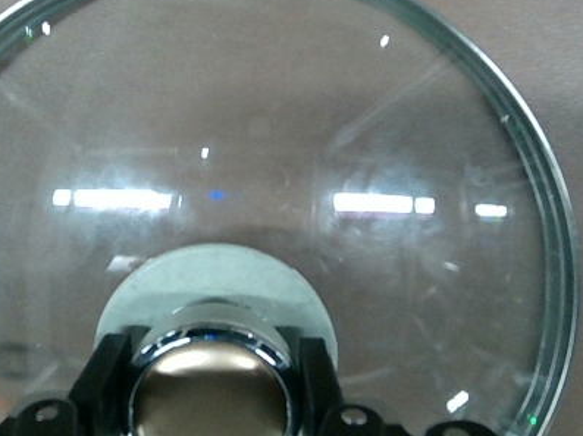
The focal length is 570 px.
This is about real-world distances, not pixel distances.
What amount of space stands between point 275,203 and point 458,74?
75mm

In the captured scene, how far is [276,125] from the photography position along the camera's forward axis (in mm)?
191

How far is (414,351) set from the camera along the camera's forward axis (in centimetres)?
21.3

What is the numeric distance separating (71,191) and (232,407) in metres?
0.10

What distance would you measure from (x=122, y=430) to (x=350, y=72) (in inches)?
5.02

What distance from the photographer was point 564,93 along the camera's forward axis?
7.70 inches

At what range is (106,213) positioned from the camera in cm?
19.4

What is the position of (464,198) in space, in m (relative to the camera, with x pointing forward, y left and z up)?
(0.201, -0.059, 0.007)

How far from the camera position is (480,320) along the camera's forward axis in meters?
0.21

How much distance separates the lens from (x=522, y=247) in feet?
0.68

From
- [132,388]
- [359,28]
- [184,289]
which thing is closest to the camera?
[132,388]

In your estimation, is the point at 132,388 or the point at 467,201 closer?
the point at 132,388

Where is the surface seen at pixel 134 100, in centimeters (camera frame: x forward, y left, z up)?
(18.6, 5.3, 4.0)

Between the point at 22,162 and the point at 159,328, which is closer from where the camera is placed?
the point at 159,328

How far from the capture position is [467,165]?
19.8 centimetres

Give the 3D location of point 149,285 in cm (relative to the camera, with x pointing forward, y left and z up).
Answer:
(15.8, 4.0, -1.9)

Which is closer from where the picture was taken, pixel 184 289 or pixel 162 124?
pixel 184 289

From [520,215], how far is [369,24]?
0.08 metres

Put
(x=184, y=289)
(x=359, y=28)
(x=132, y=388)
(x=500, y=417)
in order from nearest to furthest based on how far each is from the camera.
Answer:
(x=132, y=388)
(x=184, y=289)
(x=359, y=28)
(x=500, y=417)

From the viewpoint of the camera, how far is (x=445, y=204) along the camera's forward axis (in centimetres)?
20.1

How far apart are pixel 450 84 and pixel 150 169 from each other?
0.10 meters

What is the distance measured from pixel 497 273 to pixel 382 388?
0.192 feet

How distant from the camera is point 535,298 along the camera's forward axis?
0.21 meters
